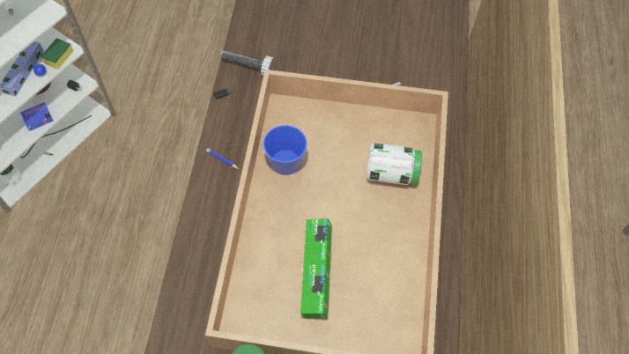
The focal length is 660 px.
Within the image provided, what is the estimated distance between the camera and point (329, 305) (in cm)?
127.5

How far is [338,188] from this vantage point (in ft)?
4.597

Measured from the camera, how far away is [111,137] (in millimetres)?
2478

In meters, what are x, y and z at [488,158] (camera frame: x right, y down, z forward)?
(0.460, -0.050, 1.777)

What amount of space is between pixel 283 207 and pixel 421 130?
35.8cm

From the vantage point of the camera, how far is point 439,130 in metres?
1.417

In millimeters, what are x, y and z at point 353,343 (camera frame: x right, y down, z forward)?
(73, 311, 1240)

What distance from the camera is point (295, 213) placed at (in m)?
1.370

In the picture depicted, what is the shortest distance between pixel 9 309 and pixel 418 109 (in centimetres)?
151.5

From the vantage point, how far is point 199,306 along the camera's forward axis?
50.02 inches

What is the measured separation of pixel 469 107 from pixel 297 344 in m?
1.241

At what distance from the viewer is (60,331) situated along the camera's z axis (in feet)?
6.935

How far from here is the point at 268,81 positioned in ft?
4.785

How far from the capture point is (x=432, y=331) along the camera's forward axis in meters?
1.182

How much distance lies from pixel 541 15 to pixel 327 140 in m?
0.525

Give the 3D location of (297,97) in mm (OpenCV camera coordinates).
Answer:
(-39, -182, 1514)

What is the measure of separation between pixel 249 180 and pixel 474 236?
2.435 feet
